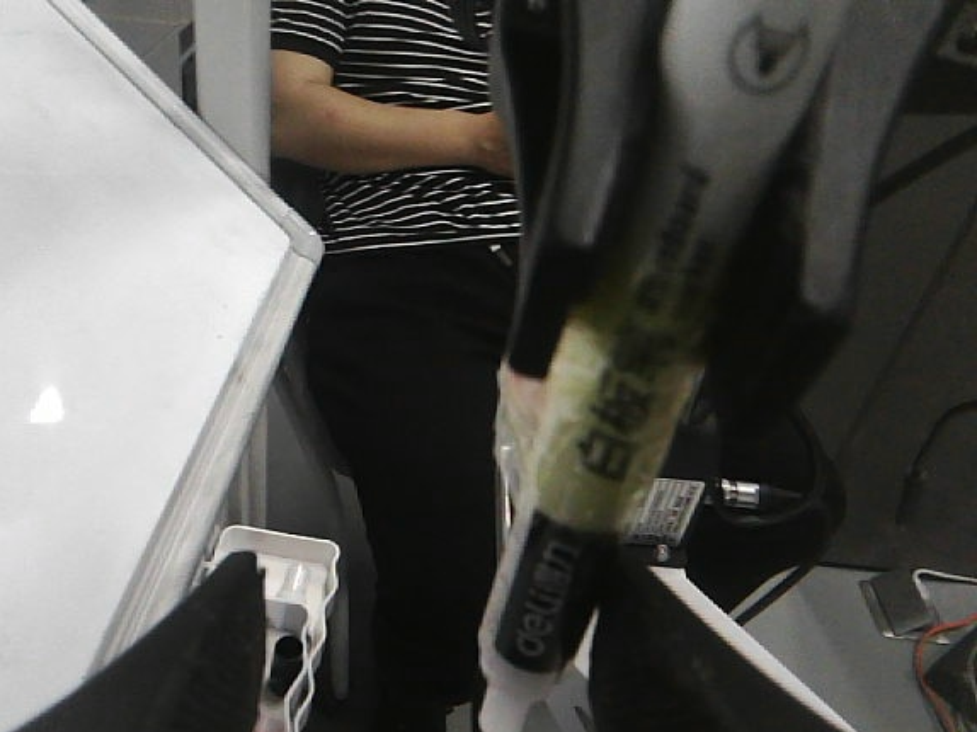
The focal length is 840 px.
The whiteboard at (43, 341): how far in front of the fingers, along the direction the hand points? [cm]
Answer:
19.2 cm
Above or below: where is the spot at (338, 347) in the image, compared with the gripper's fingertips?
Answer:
above
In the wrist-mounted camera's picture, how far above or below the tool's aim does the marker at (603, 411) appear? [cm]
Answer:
3.7 cm up
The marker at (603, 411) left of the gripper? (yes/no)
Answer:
no
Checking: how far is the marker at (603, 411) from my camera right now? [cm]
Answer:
9.0 cm
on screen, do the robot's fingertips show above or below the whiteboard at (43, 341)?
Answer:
below
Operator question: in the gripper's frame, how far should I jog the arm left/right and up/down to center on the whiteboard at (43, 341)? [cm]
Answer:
13.7 cm left, 2.3 cm down
